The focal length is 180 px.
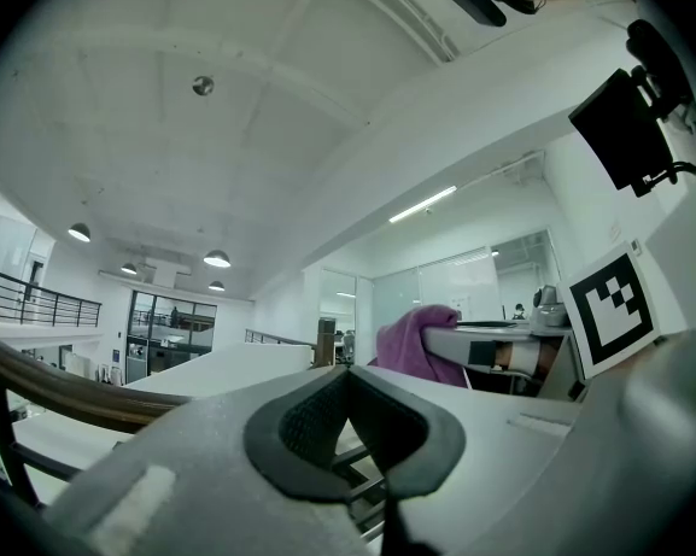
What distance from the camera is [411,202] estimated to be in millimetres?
1311

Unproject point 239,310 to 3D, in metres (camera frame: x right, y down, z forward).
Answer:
(-4.031, 1.221, 6.112)

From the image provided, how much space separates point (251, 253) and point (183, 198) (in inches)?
97.63

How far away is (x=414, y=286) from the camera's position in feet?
10.41

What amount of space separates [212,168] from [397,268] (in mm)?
3776

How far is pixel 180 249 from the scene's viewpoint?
14.660 feet

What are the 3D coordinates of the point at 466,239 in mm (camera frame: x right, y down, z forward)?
(1822, -592, 2518)

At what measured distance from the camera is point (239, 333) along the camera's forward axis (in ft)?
19.47

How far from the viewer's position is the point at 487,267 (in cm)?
223.5

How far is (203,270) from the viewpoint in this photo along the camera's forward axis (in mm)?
5088

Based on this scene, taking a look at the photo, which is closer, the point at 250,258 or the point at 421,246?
the point at 421,246

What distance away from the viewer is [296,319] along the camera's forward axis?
309.9 centimetres

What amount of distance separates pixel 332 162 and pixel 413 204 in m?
1.60

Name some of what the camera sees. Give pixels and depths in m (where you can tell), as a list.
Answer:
- rail [64,391]
- cloth [416,343]: 0.158 m

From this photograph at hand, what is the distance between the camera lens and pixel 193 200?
2865 mm

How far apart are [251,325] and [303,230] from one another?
5.25 m

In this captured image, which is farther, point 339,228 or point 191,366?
point 339,228
